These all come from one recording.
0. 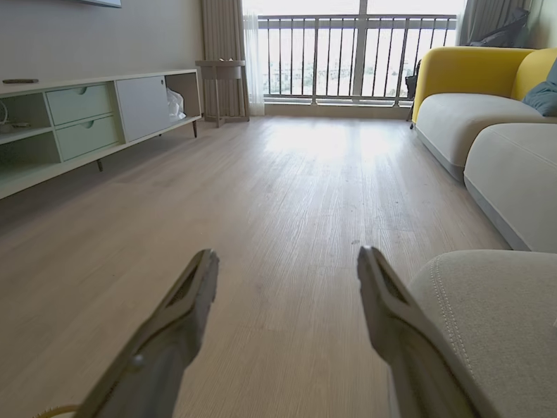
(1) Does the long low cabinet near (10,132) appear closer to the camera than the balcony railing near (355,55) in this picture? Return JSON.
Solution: {"answer": true}
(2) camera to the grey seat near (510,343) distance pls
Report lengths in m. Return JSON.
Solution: {"answer_m": 0.33}
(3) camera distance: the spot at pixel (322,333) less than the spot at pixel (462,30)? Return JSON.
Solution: {"answer": true}
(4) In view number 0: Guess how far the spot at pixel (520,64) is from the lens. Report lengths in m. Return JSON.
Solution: {"answer_m": 2.19}
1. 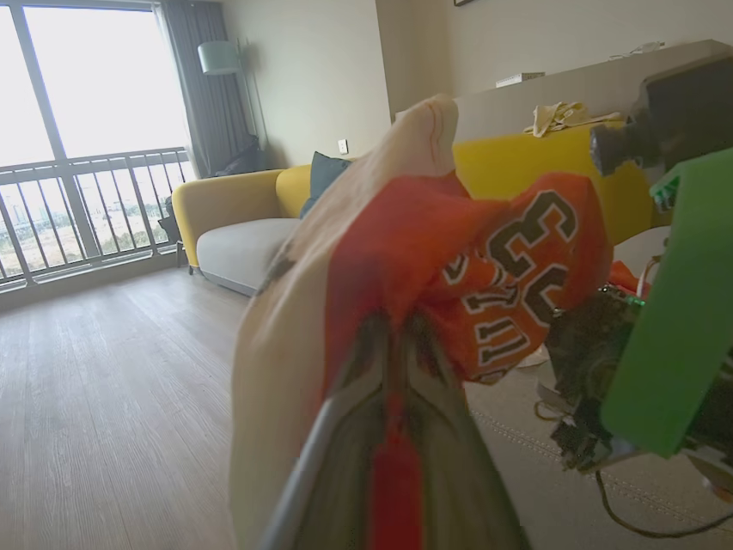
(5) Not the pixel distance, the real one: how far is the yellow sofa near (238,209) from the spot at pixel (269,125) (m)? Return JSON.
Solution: {"answer_m": 0.92}
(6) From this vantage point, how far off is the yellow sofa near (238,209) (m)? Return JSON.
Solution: {"answer_m": 2.81}
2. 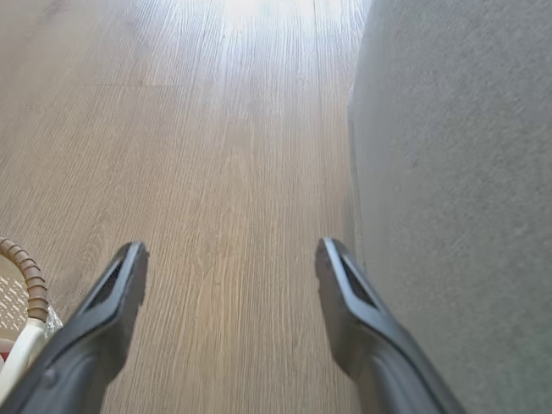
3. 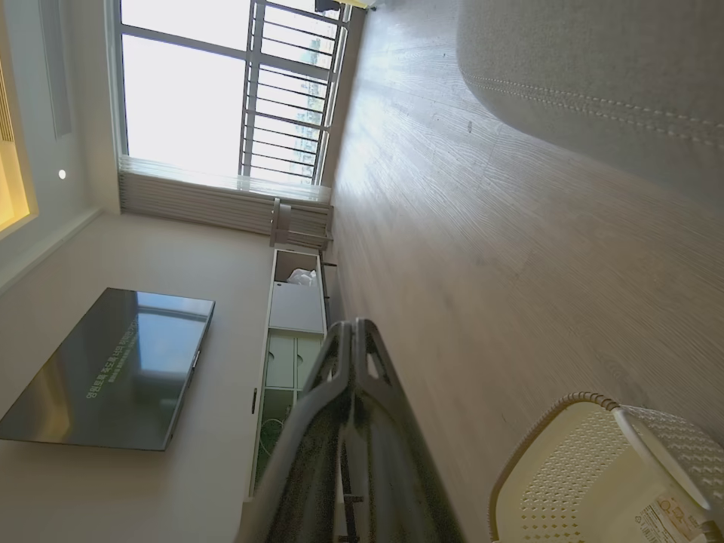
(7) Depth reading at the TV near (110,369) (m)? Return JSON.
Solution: {"answer_m": 1.93}
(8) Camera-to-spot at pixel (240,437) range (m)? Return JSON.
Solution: {"answer_m": 1.85}
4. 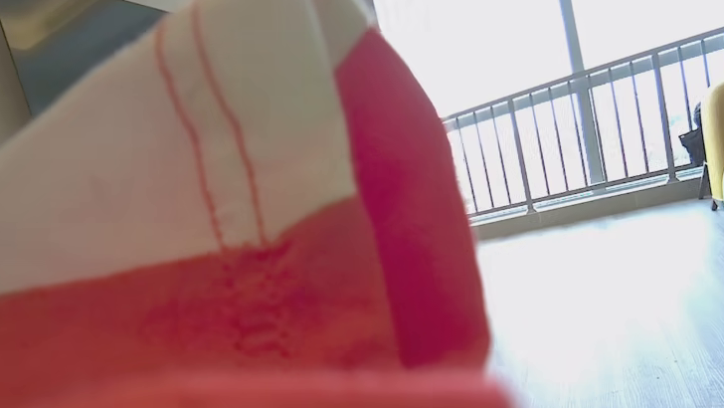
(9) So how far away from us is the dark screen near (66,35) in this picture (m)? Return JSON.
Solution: {"answer_m": 1.72}
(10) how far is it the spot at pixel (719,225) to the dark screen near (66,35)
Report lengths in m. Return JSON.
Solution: {"answer_m": 2.92}
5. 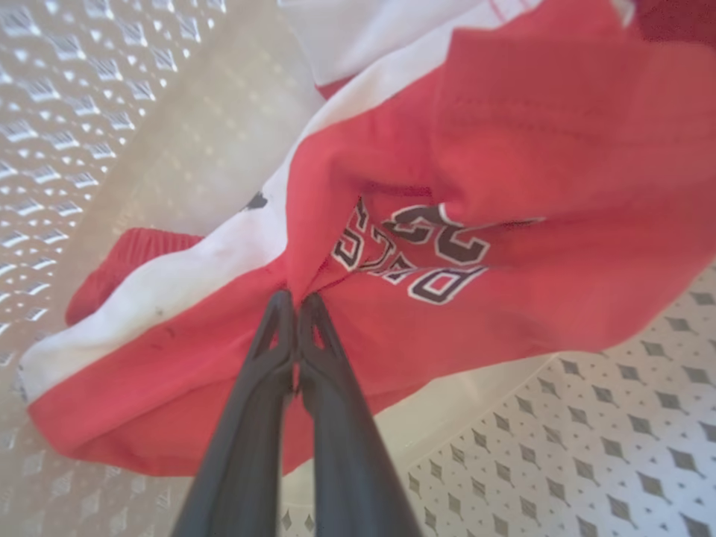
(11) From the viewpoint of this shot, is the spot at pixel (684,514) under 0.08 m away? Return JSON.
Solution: {"answer": false}
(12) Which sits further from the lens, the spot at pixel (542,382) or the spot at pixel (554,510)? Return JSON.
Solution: {"answer": "spot at pixel (542,382)"}
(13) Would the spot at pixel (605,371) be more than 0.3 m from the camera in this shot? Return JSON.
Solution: {"answer": false}
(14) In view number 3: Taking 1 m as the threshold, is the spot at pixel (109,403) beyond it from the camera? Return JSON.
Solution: {"answer": true}
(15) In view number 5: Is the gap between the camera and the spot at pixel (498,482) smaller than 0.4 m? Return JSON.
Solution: {"answer": true}
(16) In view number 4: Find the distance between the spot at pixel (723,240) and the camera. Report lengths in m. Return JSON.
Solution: {"answer_m": 2.22}
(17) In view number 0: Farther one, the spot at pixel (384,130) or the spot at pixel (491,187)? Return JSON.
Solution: {"answer": "spot at pixel (384,130)"}
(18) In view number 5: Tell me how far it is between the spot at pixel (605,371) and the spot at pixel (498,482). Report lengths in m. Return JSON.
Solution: {"answer_m": 0.06}
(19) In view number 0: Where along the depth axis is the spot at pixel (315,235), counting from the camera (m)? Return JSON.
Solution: {"answer_m": 1.28}
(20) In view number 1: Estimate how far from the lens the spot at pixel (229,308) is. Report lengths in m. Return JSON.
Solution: {"answer_m": 2.26}
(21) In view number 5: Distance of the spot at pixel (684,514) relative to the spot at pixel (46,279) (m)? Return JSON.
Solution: {"answer_m": 0.23}
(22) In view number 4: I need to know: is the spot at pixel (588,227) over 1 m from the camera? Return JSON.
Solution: {"answer": true}
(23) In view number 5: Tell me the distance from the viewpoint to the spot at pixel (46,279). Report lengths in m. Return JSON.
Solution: {"answer_m": 0.12}
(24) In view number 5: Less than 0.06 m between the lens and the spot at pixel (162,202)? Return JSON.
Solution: {"answer": false}
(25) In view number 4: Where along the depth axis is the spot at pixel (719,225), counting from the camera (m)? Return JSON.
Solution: {"answer_m": 2.49}
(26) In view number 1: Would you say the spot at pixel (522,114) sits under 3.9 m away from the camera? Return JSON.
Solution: {"answer": true}
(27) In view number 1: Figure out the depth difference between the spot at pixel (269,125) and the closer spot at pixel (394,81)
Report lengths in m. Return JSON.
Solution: {"answer_m": 1.08}
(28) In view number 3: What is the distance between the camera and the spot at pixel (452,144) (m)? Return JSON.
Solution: {"answer_m": 1.18}
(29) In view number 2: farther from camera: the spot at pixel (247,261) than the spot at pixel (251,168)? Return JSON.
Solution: {"answer": false}
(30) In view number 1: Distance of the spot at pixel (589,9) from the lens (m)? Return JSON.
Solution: {"answer_m": 1.59}
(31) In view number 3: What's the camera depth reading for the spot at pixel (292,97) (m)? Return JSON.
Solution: {"answer_m": 3.49}
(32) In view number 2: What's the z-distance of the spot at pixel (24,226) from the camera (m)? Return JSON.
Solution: {"answer_m": 0.45}
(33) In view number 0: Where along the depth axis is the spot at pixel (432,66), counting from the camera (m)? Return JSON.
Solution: {"answer_m": 2.48}
